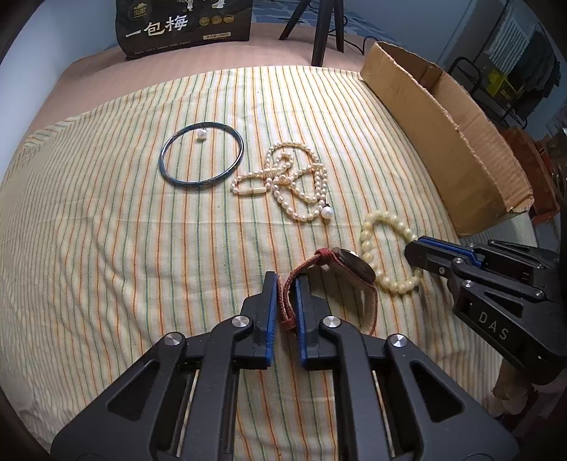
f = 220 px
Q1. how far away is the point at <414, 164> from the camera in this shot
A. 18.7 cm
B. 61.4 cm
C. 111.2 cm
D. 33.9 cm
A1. A.

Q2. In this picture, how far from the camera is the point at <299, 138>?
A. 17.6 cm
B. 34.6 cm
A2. A.

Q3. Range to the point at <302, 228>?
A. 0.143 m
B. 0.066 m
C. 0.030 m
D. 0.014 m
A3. A.

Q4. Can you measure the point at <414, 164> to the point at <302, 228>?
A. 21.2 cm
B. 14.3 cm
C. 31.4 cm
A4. B.

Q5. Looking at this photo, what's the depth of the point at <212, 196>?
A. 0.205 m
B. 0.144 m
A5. B.

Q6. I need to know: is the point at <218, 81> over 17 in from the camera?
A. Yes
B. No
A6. B.

